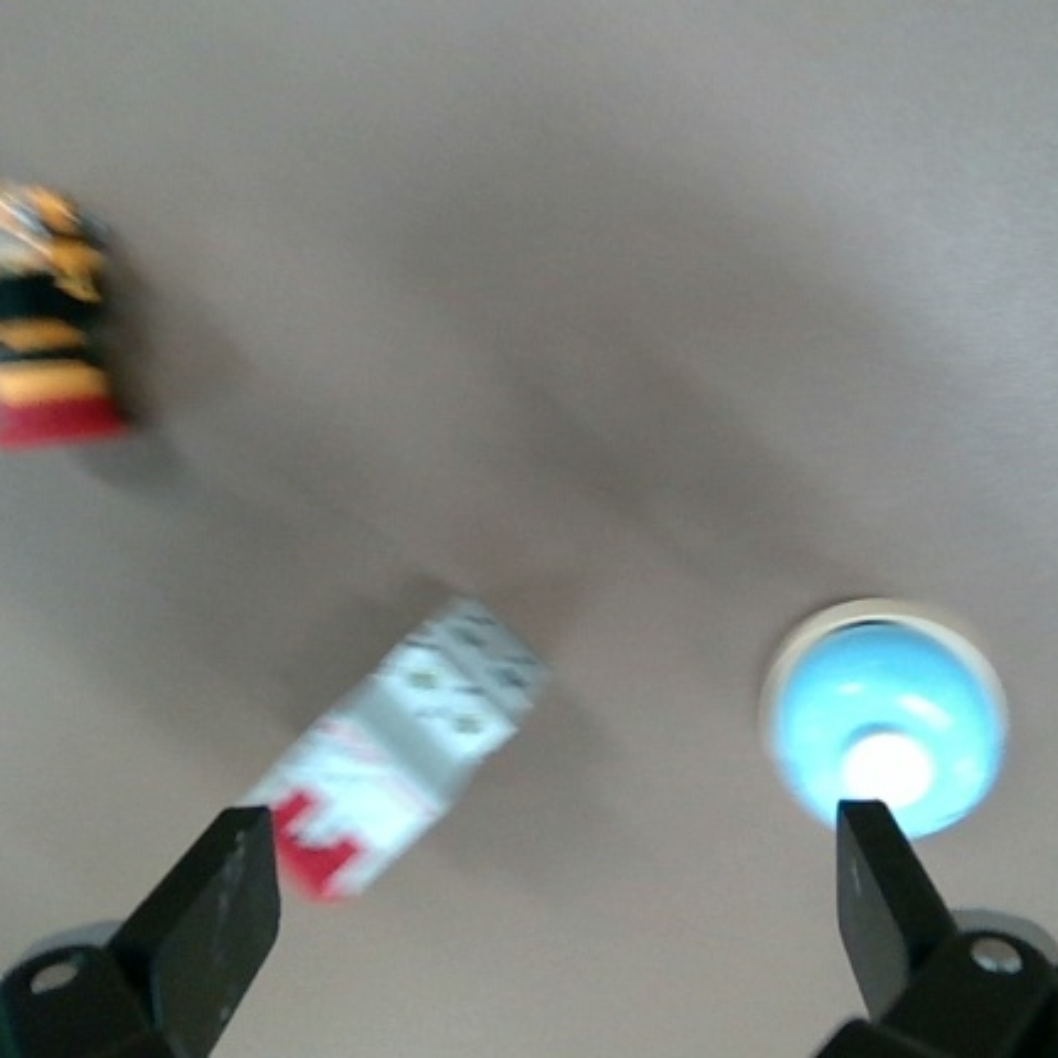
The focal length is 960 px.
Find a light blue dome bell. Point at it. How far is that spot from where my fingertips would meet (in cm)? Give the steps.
Where the fingertips would meet: pixel (555, 818), depth ≈ 16.4 cm
Light blue dome bell: pixel (884, 707), depth ≈ 24.3 cm
Ahead = object depth − fingertip depth = 24.3 − 16.4 = 7.9 cm
Right of the fingertips ≈ 7.9 cm
Down from the fingertips ≈ 0.1 cm
Distance = √(ahead² + right² + down²) = √(7.9² + 7.9² + 0.1²) = 11.2 cm
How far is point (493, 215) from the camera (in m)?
0.272
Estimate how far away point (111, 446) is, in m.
0.317
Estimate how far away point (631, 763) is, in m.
0.300
